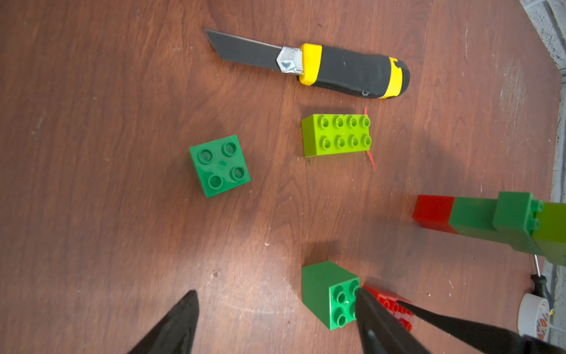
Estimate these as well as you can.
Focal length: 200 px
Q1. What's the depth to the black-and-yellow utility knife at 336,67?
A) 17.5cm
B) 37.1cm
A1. A)

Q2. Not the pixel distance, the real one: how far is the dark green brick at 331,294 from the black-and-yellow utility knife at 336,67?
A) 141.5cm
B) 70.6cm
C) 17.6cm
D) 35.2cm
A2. C)

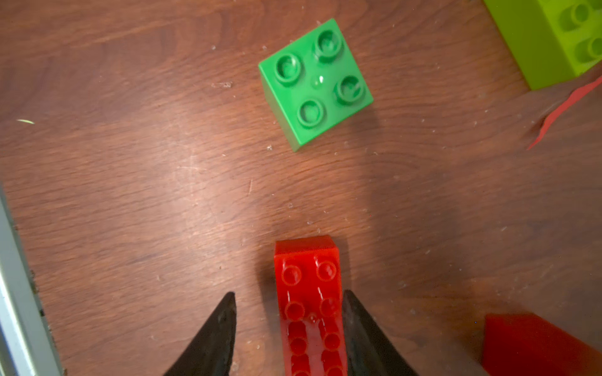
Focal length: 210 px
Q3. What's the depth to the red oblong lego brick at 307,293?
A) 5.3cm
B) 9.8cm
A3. B)

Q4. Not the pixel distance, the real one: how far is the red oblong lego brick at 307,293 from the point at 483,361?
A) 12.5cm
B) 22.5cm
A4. A)

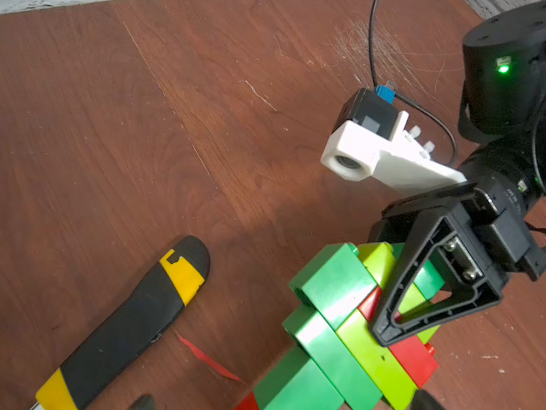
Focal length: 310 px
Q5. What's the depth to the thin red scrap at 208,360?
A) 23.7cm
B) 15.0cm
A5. A)

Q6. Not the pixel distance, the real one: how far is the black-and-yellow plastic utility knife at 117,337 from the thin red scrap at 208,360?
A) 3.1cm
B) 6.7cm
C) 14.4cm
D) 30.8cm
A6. B)

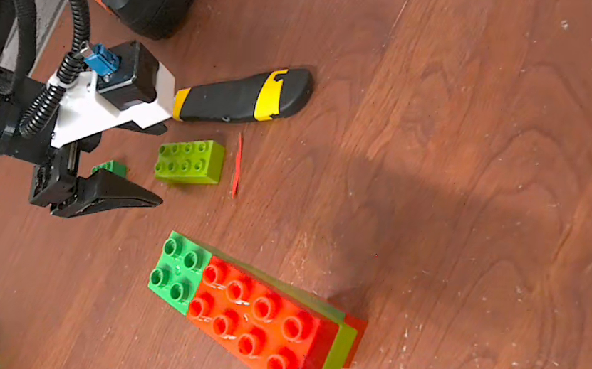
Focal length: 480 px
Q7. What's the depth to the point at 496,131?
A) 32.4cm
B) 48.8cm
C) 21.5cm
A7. A)

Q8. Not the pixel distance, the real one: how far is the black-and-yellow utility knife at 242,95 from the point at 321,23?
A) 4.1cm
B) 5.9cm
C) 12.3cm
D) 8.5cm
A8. D)

